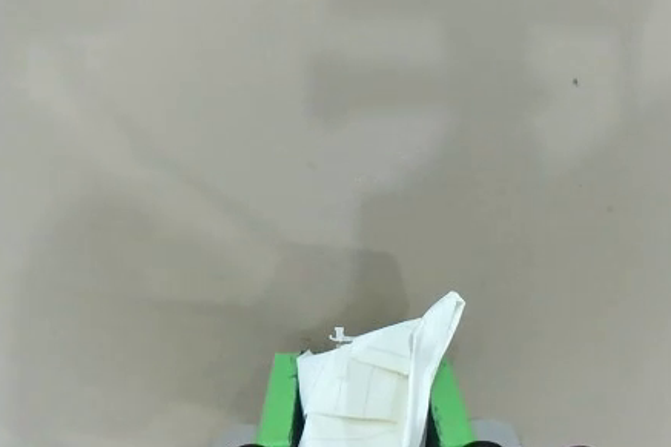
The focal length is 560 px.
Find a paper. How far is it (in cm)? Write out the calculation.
Location: (364, 389)
Endpoints: (304, 414), (421, 438)
Span in the image = sqrt((421 - 304)^2 + (438 - 414)^2) = 119 px
True span ≈ 2.7 cm
Depth = focal length * true span / span in the image = 560 * 2.7 / 119 = 12.7 cm
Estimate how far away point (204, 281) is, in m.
0.154
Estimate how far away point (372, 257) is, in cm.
14.6
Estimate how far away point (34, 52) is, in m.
0.143
